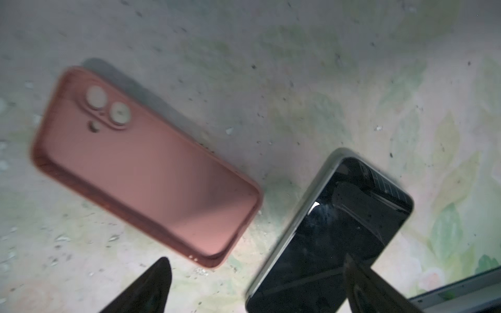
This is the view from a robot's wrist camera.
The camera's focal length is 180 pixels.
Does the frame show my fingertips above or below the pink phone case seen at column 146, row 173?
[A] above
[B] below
[B]
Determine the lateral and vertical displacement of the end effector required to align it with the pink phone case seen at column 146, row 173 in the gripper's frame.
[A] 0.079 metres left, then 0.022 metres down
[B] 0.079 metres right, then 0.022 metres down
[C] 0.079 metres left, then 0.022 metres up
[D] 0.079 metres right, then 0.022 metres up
[C]
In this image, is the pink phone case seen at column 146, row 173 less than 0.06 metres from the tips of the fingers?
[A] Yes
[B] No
[B]
